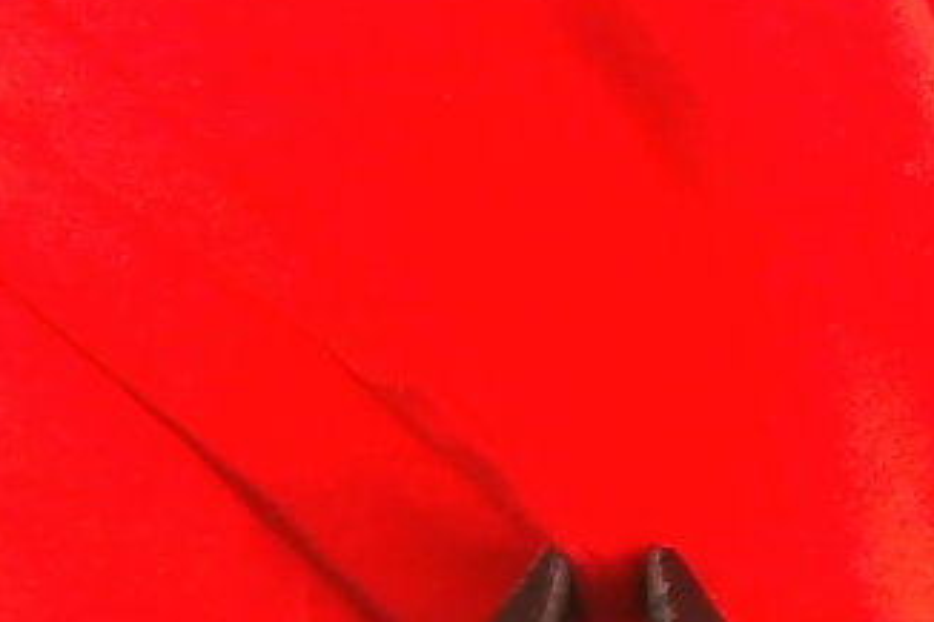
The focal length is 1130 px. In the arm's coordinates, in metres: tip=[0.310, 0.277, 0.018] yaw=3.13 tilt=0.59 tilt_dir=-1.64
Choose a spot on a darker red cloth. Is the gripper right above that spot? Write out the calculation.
Darker red cloth: at (293, 173)
Where the gripper would land: (606, 573)
Offset right in the image ~ -0.037 m
Offset up in the image ~ 0.053 m
Image right, in the arm's axes = (cos(yaw), sin(yaw)) = (cos(3.13), sin(3.13)) = (-1.000, 0.012)
Image up, in the arm's axes = (-sin(yaw), cos(yaw)) = (-0.012, -1.000)
Move = offset right * image right + offset up * image up = -0.037 * (-1.000, 0.012) + 0.053 * (-0.012, -1.000) = (0.036, -0.053) m
Target = tip + move = (0.310, 0.277) + (0.036, -0.053) = (0.346, 0.224) m
Length of the move = sqrt(0.036**2 + (-0.053)**2) = 0.064 m
Lined up (within 0.02 m)? 0.064 >= 0.02, so no
